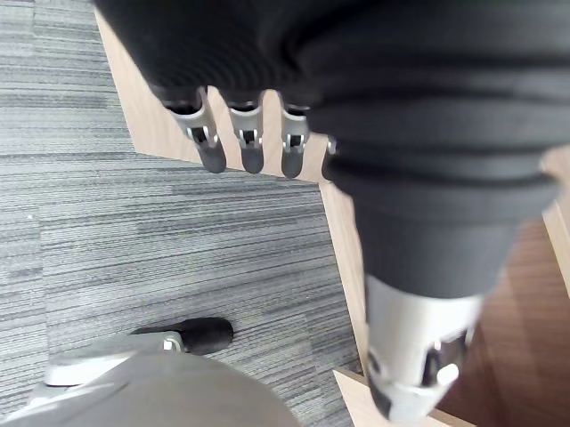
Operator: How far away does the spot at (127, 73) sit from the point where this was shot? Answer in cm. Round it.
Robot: 30 cm
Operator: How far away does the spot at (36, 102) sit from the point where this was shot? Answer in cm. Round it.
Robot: 52 cm
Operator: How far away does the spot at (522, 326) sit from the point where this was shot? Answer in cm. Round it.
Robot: 62 cm
